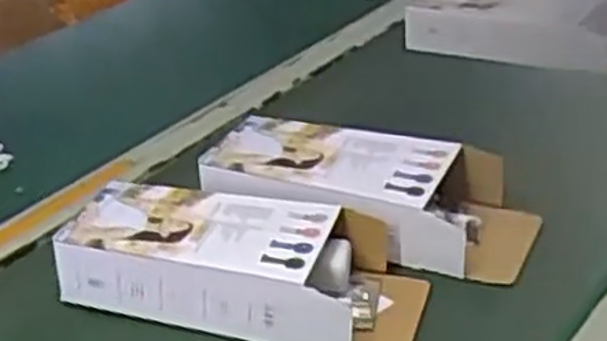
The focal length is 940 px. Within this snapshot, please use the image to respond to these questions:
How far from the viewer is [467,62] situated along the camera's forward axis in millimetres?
1034

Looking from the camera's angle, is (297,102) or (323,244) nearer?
(323,244)

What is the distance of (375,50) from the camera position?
1.062 metres

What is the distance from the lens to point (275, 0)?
1.534 metres

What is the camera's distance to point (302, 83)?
38.95 inches

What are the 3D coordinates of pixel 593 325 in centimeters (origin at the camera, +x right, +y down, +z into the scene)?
(18.2, 9.7, 61.5)

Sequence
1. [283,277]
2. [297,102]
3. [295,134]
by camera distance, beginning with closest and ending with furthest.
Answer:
[283,277] < [295,134] < [297,102]

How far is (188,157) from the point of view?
907mm

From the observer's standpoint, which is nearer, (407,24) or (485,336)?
(485,336)

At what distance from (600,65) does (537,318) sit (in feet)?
1.551

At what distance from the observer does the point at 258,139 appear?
77.4 cm

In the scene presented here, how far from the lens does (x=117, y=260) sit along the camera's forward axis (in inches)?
25.51

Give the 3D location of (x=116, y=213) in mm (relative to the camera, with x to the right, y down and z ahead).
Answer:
(-139, 32, 686)

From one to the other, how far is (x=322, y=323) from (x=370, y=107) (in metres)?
0.472

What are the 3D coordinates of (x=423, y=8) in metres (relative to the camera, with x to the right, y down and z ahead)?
(0.134, -0.180, 1.056)

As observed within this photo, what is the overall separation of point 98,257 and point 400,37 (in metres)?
0.534

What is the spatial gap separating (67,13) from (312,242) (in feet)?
6.332

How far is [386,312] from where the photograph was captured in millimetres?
652

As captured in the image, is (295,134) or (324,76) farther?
(324,76)

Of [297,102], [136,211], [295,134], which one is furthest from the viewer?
[297,102]

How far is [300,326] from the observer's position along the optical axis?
0.620 metres

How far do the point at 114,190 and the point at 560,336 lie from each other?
0.338m

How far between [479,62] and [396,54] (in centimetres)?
9.3
